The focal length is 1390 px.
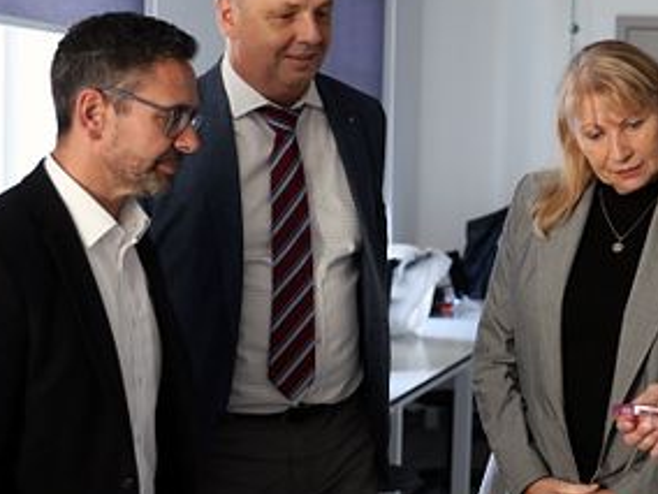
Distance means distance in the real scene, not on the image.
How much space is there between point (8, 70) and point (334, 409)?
7.70 ft

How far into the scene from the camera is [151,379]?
6.23ft

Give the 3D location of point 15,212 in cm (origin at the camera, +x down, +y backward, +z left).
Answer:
(-4, -172, 37)

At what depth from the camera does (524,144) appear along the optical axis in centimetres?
700

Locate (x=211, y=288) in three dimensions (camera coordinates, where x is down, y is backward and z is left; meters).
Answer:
(0.06, -2.25, 0.18)

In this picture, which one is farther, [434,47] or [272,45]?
[434,47]

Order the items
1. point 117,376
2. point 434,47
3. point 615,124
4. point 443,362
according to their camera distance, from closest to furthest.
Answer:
point 117,376, point 615,124, point 443,362, point 434,47

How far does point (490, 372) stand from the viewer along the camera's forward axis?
232 cm

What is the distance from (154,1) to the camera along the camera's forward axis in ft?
14.4

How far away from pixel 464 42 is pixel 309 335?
4.91 meters

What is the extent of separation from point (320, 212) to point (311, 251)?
0.08m

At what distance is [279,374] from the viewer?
7.60 feet

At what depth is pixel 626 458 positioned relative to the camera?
217 cm

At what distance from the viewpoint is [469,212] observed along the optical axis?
280 inches

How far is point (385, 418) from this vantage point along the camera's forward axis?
246cm

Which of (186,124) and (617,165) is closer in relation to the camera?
(186,124)

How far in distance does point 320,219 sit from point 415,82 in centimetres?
475

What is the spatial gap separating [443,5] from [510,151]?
821 mm

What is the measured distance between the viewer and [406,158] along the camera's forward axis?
7.02 metres

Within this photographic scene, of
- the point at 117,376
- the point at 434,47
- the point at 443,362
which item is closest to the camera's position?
the point at 117,376

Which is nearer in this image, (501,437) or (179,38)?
(179,38)

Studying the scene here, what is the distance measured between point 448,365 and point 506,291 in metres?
1.95

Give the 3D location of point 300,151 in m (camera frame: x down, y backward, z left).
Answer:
(-0.16, -2.42, 0.05)
